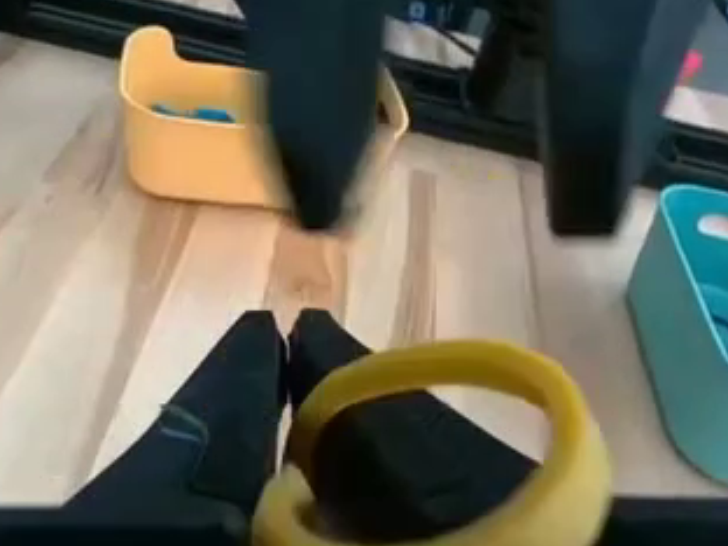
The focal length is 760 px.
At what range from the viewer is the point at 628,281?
1.505 ft

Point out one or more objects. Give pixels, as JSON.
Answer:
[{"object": "yellow rubber band", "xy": [437, 472]}]

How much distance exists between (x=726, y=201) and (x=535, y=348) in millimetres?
138

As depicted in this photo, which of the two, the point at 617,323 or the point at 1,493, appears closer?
the point at 1,493

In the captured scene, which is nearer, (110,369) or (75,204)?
(110,369)

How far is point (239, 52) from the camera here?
20.10 inches

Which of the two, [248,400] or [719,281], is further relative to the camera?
[719,281]

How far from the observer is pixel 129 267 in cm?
35.9

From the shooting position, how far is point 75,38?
1.640 feet

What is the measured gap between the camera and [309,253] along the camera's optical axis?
0.406 m

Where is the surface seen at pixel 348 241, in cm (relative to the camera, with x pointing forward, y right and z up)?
(42.1, -1.0, 1.8)

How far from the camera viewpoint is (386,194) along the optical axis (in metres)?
0.463

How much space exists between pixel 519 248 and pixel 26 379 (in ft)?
0.924

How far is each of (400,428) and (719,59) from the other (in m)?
3.550

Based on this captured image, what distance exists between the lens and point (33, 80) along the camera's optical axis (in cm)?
46.2

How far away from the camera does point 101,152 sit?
16.64 inches

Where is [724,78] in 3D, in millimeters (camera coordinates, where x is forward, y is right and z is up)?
(3087, 1326, 739)

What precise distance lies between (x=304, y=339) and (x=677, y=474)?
30.7 centimetres
